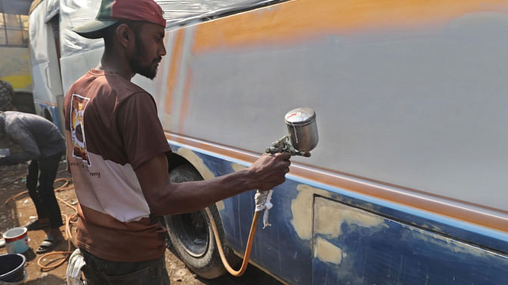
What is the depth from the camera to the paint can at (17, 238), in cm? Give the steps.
Edge pixels: (16, 227), (16, 253)
True size parallel to the image plane: about 26.4 cm
Apparent size = 253 - 227 = 26 px
Focal length: about 300 px
Distance = focal length * true size / apparent size = 300 * 26.4 / 26 = 304.6 cm
